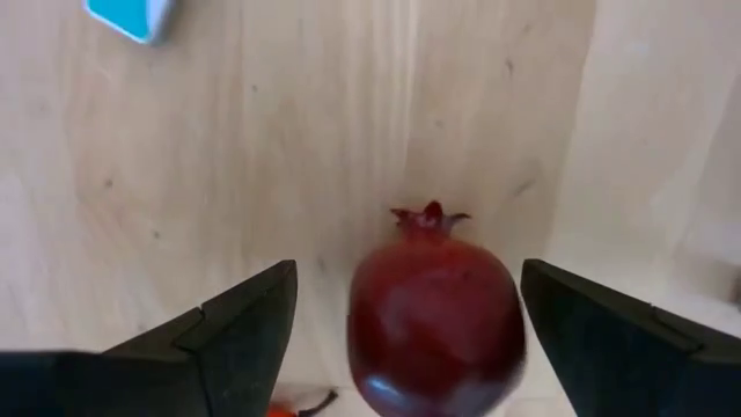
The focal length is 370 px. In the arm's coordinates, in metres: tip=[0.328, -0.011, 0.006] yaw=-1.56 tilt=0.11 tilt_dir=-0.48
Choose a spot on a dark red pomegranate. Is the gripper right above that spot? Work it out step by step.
Dark red pomegranate: pixel (432, 313)
Where the gripper would land: (408, 273)
Offset right in the image: about 0.002 m
Offset up in the image: about 0.002 m
Image right, in the arm's axes = (cos(yaw), sin(yaw)) = (cos(-1.56), sin(-1.56)) = (0.011, -1.000)
Image up, in the arm's axes = (-sin(yaw), cos(yaw)) = (1.000, 0.011)
Move = offset right * image right + offset up * image up = 0.002 * (0.011, -1.000) + 0.002 * (1.000, 0.011) = (0.002, -0.002) m
Target = tip + move = (0.328, -0.011) + (0.002, -0.002) = (0.330, -0.013) m
Distance to move = sqrt(0.002^2 + (-0.002)^2) = 0.003 m
Lined up (within 0.02 m)? 0.003 < 0.02, so yes
